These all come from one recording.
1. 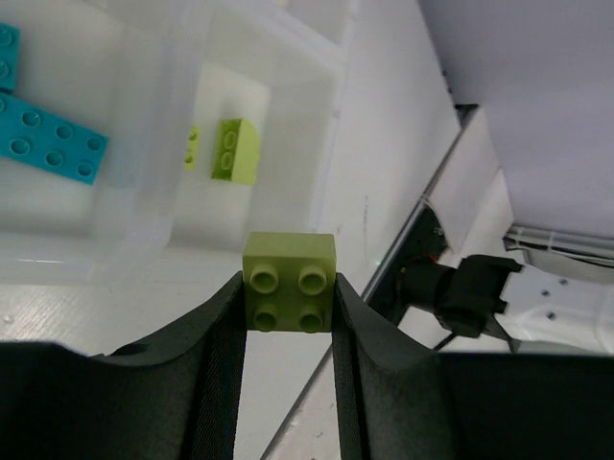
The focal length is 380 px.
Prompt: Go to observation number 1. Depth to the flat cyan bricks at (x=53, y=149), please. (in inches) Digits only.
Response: 8.3

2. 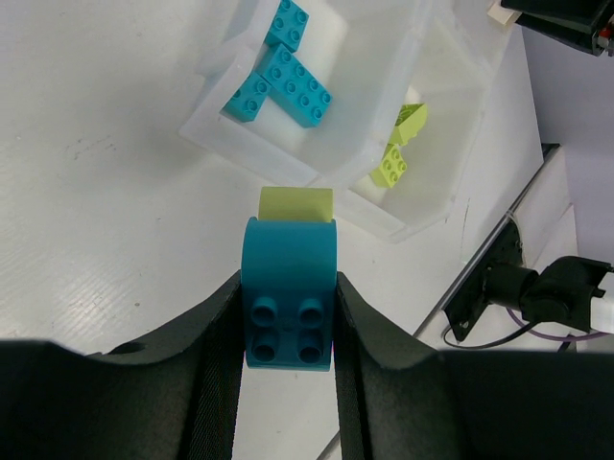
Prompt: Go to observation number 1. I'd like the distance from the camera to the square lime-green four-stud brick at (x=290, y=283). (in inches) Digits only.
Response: 5.0

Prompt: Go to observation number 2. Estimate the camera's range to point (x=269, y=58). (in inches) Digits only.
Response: 11.3

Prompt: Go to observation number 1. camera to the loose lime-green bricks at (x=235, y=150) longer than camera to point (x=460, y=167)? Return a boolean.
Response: false

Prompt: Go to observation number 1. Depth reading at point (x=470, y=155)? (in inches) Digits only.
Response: 22.4

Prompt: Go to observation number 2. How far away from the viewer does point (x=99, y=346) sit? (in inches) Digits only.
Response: 10.4

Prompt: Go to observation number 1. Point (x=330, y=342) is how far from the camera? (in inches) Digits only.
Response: 16.9

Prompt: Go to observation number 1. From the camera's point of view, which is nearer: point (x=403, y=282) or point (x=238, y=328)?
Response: point (x=238, y=328)

